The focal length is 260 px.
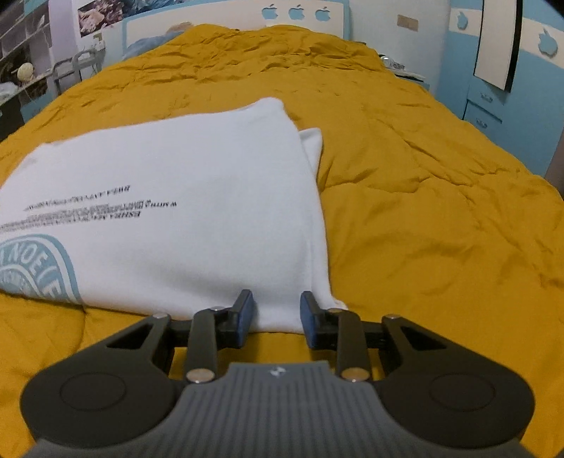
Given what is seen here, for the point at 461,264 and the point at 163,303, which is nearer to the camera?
the point at 163,303

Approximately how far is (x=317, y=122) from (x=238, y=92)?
9.93 inches

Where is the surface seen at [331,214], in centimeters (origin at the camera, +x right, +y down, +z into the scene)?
(3.8, -1.7, 18.7)

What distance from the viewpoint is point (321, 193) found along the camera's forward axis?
0.21m

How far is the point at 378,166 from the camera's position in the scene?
247 mm

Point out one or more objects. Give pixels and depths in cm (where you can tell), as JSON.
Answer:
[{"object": "shirt", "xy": [194, 197]}, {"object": "bedspread", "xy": [440, 211], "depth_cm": 19.4}, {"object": "blue pillow", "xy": [154, 38], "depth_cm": 102.5}, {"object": "white headboard", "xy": [300, 13], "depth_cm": 122.3}]

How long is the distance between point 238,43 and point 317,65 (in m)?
0.44

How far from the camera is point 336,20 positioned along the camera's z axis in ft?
4.07

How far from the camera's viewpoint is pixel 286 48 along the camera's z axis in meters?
0.96

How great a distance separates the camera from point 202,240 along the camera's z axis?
15.7cm

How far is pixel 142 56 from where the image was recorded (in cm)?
93.7

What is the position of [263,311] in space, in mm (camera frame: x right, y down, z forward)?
(-8, 36, 127)

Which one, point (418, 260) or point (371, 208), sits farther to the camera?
point (371, 208)

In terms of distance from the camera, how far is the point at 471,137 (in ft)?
1.17

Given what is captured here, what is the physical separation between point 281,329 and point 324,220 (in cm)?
8.8

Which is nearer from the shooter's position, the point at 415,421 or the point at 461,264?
the point at 415,421

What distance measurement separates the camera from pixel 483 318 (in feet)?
0.41

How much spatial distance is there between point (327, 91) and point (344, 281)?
19.43 inches
